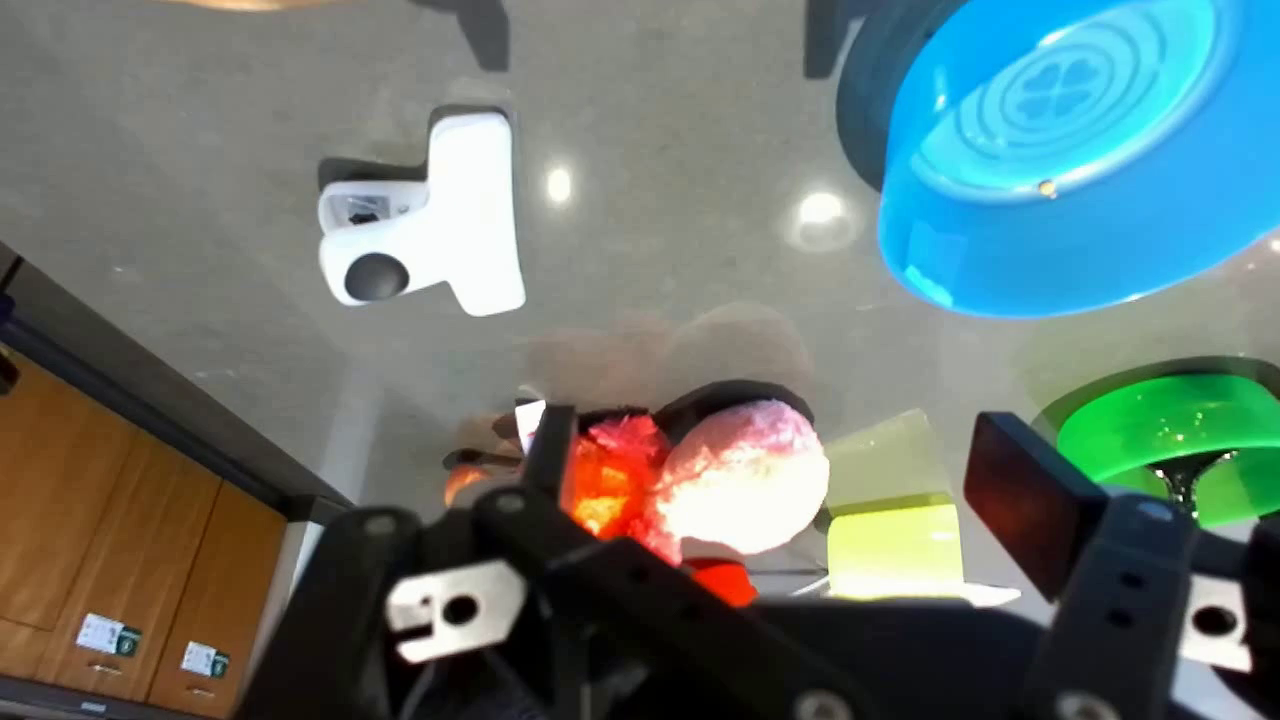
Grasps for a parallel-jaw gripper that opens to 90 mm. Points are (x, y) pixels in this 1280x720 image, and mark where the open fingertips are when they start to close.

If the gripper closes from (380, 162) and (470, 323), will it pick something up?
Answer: Yes

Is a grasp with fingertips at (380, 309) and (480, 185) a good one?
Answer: No

